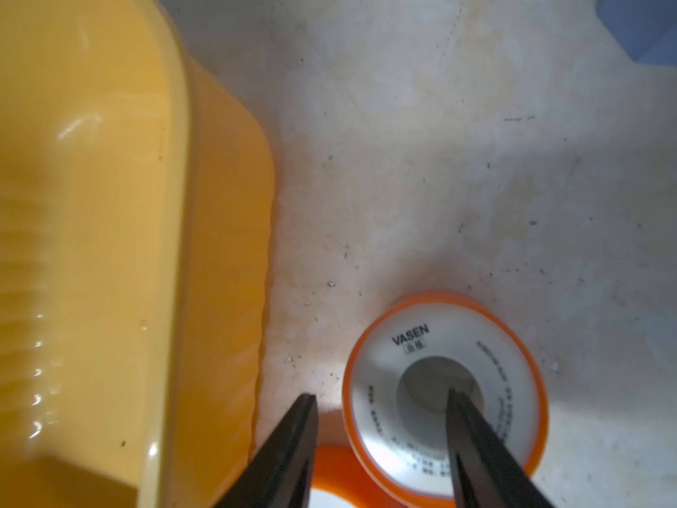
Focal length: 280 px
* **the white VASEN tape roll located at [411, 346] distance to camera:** 9.6 centimeters.
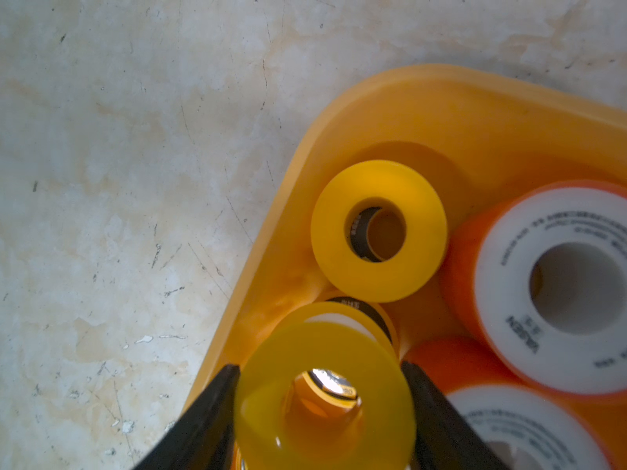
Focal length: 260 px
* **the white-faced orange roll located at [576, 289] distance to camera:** 11.2 centimeters.
